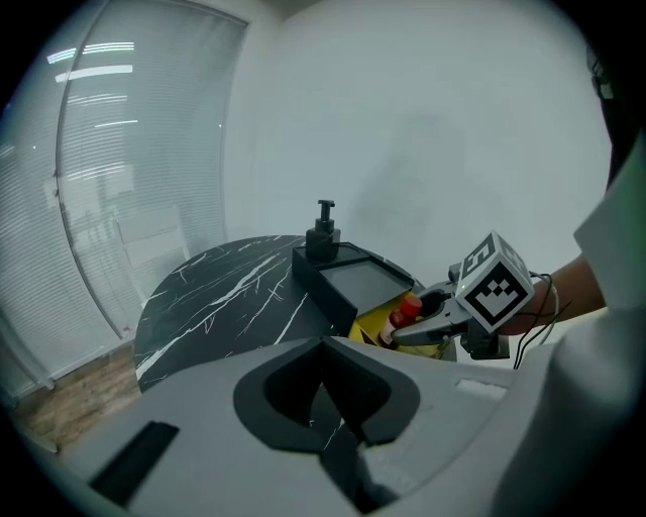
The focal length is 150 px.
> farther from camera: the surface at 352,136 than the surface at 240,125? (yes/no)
No.
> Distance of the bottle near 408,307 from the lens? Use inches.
About 8 in.
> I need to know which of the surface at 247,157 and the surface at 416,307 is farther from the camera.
The surface at 247,157.
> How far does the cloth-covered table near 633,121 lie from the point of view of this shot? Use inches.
I can't spot any cloth-covered table.
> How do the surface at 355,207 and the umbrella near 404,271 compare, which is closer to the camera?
The camera can't see the umbrella from here.
